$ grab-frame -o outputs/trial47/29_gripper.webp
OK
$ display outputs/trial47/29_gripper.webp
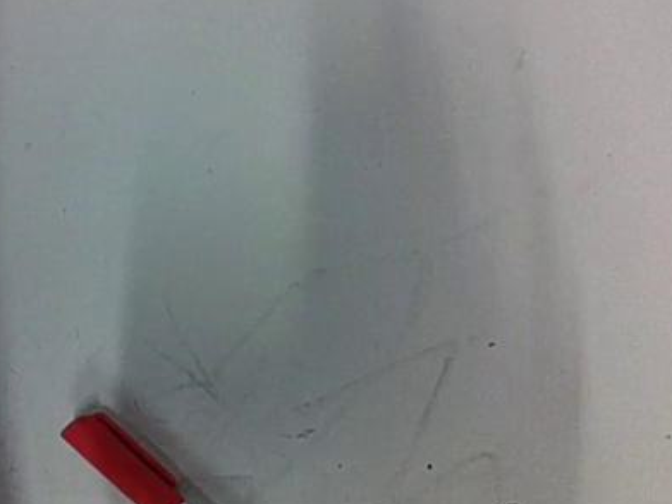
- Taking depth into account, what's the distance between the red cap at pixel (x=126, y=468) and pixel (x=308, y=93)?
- approximately 13.7 cm
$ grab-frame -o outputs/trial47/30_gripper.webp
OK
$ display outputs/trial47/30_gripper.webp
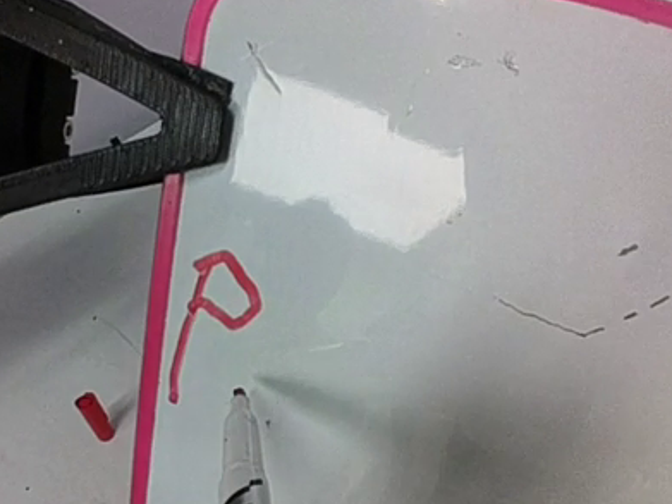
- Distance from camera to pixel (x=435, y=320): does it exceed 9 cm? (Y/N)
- Y
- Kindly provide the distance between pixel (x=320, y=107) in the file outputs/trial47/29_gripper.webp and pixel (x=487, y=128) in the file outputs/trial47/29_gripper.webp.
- approximately 5.8 cm
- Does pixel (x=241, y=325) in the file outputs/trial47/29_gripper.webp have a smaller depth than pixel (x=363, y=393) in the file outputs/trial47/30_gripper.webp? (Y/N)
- N
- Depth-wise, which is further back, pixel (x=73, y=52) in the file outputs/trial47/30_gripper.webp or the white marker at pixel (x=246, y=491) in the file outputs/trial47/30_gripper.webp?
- pixel (x=73, y=52) in the file outputs/trial47/30_gripper.webp
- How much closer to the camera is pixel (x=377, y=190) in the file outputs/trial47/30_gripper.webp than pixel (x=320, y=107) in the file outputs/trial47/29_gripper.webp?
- 6.4 cm
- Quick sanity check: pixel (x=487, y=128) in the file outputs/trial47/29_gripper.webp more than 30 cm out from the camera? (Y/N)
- N
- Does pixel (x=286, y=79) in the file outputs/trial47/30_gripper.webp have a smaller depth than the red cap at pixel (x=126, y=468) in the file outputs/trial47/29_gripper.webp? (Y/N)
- Y
